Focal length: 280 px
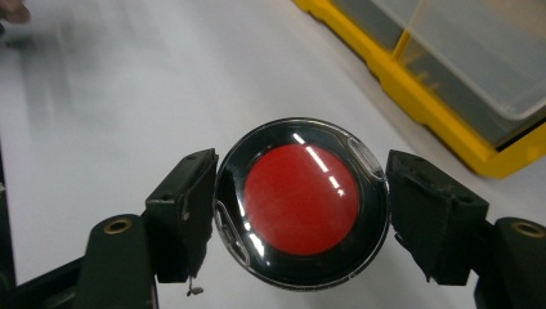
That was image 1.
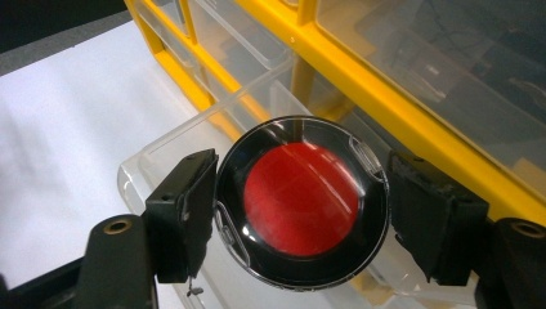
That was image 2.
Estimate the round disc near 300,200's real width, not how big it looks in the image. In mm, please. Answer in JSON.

{"value_mm": 49}

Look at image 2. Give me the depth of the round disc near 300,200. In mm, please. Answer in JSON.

{"value_mm": 82}

